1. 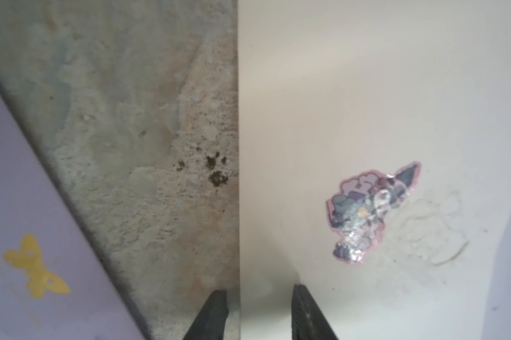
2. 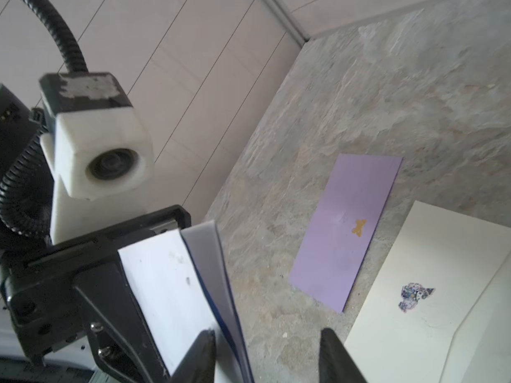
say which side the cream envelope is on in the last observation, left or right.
Right
